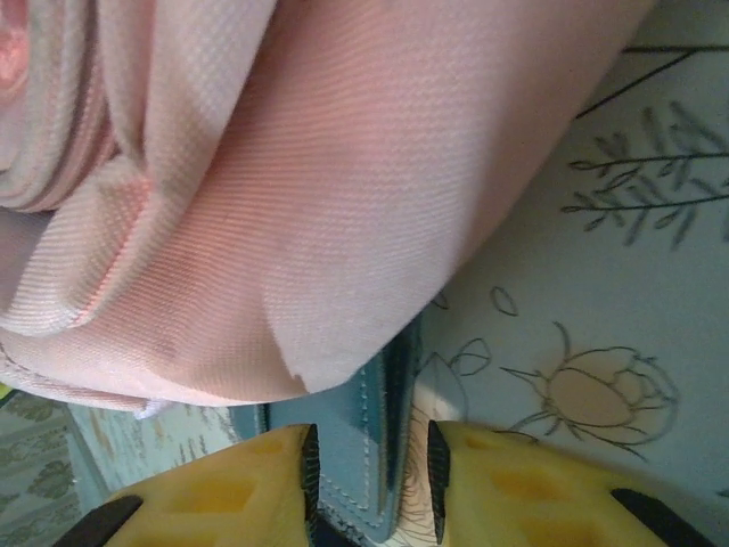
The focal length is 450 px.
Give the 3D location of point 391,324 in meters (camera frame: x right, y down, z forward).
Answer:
(0.004, 0.008, 0.072)

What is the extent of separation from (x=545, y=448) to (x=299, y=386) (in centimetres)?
4.6

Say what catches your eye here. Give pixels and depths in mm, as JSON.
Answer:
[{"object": "teal case", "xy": [347, 467], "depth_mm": 119}]

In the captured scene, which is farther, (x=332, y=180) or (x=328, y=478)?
(x=328, y=478)

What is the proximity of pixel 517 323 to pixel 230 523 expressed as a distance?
5.5 centimetres

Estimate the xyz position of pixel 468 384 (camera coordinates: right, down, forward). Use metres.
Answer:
(0.020, 0.022, 0.090)

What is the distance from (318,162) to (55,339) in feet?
0.222

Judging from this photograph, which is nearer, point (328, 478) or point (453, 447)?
point (453, 447)

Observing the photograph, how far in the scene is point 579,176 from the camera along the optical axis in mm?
66

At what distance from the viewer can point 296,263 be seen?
67 mm

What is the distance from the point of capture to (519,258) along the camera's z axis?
2.99 inches

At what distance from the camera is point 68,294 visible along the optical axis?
75 mm

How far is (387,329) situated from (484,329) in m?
0.022

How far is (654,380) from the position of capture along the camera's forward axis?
2.54 inches

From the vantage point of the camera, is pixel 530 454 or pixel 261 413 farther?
pixel 261 413

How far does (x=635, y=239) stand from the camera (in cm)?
6.3

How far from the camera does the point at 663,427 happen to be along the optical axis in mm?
65

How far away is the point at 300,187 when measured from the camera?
64 mm
